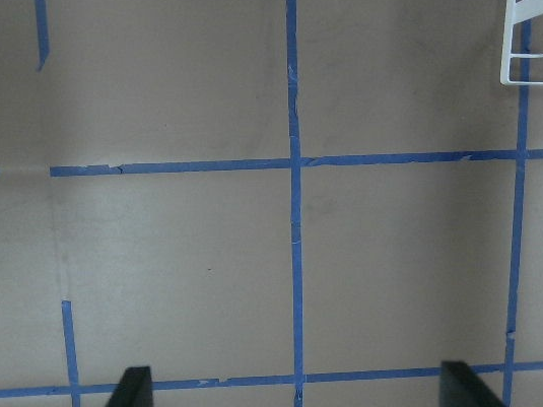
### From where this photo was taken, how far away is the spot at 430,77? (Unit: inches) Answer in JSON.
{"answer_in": 19.0}

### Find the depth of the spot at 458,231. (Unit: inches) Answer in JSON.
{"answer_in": 20.1}

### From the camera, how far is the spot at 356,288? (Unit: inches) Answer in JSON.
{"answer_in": 20.2}

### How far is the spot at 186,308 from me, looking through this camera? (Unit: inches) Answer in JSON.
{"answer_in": 19.8}

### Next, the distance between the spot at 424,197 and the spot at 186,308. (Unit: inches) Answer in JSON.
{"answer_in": 11.0}

